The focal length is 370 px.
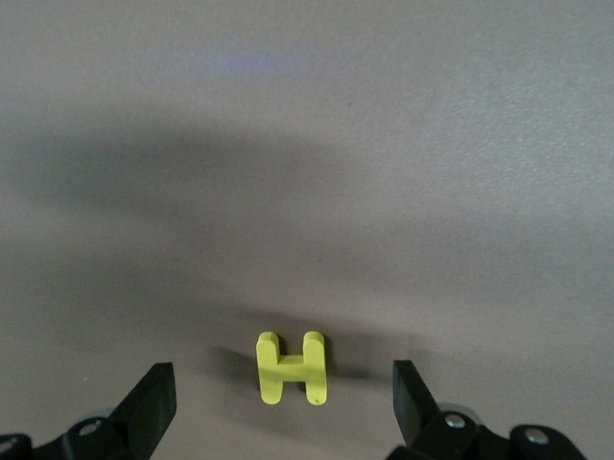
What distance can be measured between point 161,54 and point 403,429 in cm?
16.8

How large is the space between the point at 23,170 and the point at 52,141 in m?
0.02

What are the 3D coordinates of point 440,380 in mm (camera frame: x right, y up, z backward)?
(58, -65, -161)

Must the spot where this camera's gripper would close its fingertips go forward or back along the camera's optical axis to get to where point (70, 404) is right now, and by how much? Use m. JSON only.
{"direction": "forward", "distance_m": 0.021}

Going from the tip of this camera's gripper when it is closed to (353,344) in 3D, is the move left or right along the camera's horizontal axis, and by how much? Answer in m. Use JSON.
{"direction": "right", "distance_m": 0.030}

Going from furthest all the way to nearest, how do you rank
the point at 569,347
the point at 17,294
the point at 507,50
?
the point at 17,294 > the point at 569,347 > the point at 507,50

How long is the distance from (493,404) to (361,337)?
0.07m

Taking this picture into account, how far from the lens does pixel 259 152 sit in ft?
0.49

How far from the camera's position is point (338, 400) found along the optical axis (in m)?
0.17

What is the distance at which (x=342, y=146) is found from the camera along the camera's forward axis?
14.5cm

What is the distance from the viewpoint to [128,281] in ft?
0.55

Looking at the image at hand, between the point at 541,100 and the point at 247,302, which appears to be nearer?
the point at 541,100

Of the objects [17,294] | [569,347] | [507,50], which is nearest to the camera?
[507,50]

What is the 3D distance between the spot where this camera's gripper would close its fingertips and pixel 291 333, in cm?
1.5

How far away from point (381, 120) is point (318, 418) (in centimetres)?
13.5

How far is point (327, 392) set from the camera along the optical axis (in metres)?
0.17

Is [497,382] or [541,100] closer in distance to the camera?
[541,100]

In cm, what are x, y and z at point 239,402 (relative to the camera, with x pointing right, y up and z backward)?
(-3.3, -8.0, -17.4)

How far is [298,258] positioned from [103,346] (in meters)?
0.10

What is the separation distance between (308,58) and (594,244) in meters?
0.13

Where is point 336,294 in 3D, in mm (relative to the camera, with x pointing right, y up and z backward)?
(11, -27, -158)

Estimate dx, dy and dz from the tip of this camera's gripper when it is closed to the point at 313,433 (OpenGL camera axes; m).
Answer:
(0.013, -0.035, -0.010)

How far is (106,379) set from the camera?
17.9cm

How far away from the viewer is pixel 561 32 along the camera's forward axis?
0.13 metres

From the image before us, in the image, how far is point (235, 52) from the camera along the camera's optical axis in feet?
0.46

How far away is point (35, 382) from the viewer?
0.18m
